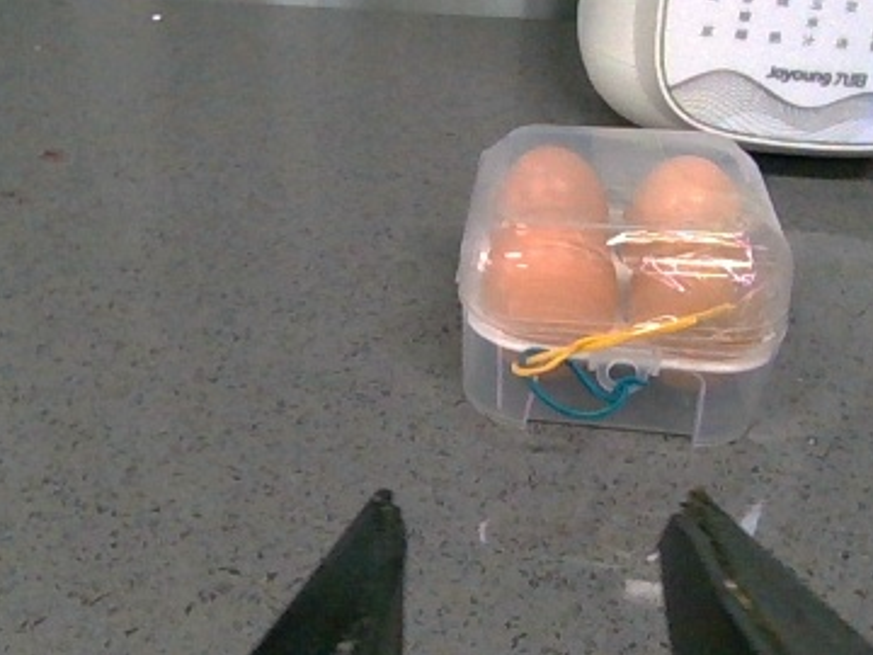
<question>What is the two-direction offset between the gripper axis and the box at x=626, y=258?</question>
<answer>Right by 4.8 cm, down by 6.0 cm.</answer>
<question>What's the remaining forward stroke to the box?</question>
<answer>Approx. 18.6 cm.</answer>
